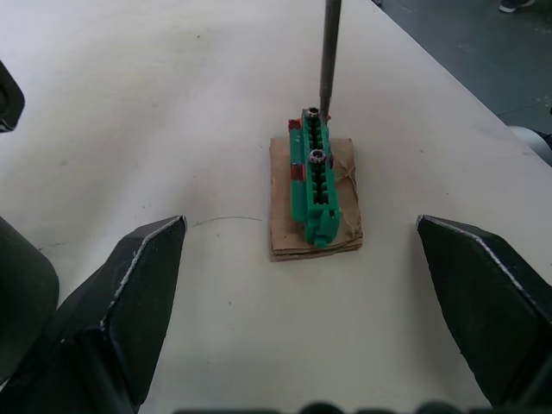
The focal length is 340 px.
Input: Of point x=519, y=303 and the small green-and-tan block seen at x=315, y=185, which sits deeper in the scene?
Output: The small green-and-tan block seen at x=315, y=185
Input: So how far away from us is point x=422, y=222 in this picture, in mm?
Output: 99 mm
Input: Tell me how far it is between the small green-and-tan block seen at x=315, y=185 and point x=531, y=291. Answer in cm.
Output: 5.7 cm
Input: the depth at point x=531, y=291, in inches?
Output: 2.4 in
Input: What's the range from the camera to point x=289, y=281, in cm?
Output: 9.6 cm
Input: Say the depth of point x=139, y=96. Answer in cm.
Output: 15.6 cm
